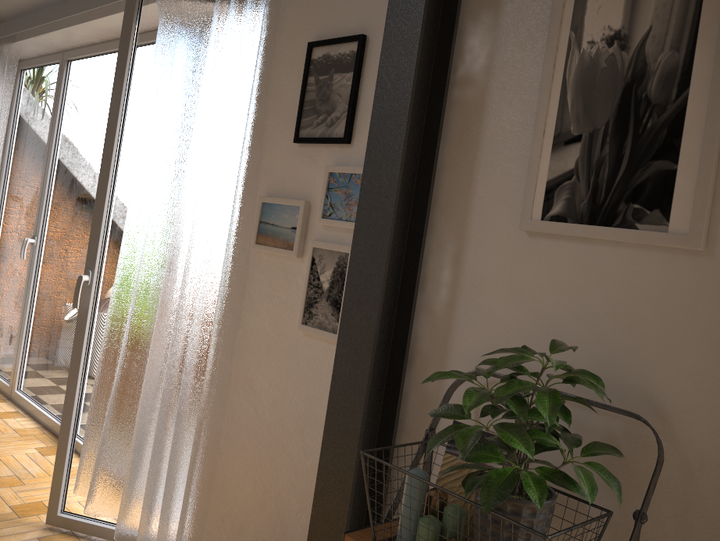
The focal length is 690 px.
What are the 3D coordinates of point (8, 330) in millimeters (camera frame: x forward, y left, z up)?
(4715, 2353, -398)

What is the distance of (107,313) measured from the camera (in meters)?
2.79

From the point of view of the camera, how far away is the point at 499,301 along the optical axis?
65.9 inches

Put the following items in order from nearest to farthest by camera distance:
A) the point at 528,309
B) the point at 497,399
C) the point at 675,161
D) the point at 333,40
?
the point at 497,399 < the point at 675,161 < the point at 528,309 < the point at 333,40

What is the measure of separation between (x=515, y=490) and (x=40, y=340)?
3.77 meters

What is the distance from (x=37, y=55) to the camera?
185 inches

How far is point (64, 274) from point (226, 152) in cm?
215

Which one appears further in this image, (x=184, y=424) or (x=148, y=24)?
(x=148, y=24)

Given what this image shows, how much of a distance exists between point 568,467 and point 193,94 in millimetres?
1955

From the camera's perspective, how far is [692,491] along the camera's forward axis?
4.37 ft

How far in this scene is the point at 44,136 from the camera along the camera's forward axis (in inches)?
180

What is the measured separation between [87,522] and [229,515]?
2.68 ft

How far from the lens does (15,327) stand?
464 cm

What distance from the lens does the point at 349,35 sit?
7.00 ft

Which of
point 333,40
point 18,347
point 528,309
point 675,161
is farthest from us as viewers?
point 18,347

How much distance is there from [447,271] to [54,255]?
3263 mm

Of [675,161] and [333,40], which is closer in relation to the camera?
[675,161]

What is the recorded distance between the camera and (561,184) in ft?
5.08

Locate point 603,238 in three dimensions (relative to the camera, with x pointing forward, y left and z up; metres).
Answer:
(1.47, -0.52, 0.07)

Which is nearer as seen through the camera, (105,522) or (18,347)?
(105,522)

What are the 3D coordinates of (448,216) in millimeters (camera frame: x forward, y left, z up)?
(1802, -232, 142)

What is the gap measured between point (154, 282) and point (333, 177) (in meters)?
0.98

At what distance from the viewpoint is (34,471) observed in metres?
3.42
